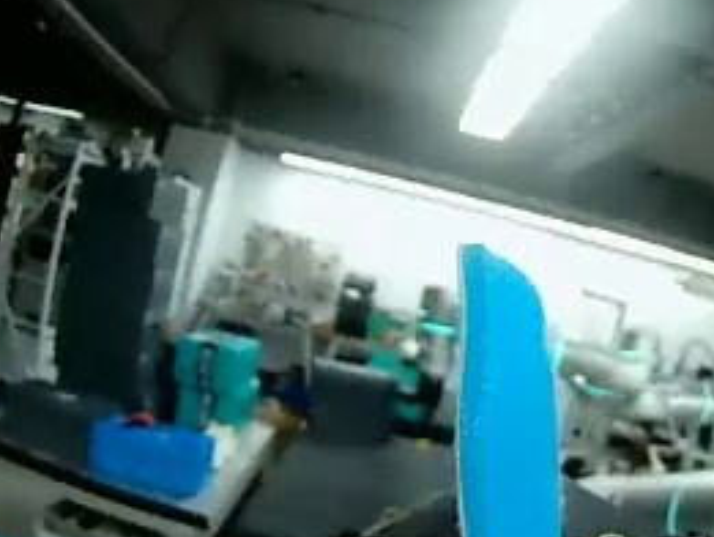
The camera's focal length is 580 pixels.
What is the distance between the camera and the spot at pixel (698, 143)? 146.1 inches
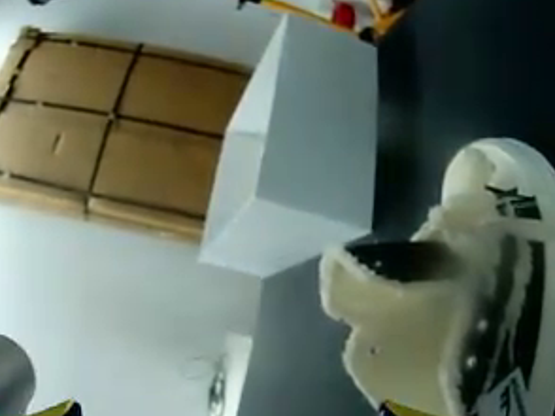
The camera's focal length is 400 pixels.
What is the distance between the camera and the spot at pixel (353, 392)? 14.8 inches
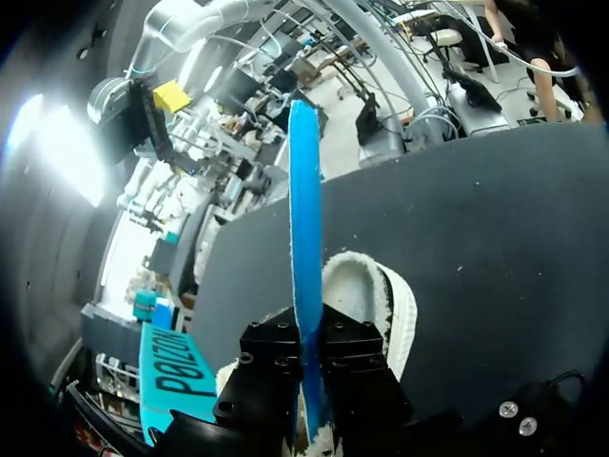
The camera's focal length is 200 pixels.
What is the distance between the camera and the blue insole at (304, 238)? 3.0 inches
